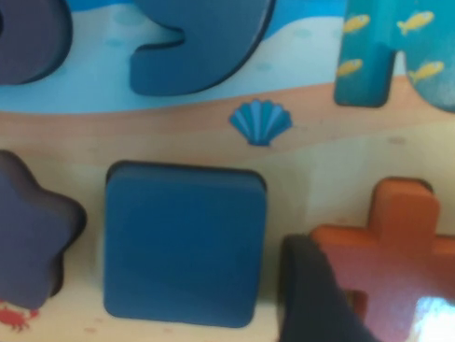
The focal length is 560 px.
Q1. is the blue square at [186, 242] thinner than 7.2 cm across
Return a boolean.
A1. true

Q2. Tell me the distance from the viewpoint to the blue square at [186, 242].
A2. It's roughly 11.8 cm from the lens.

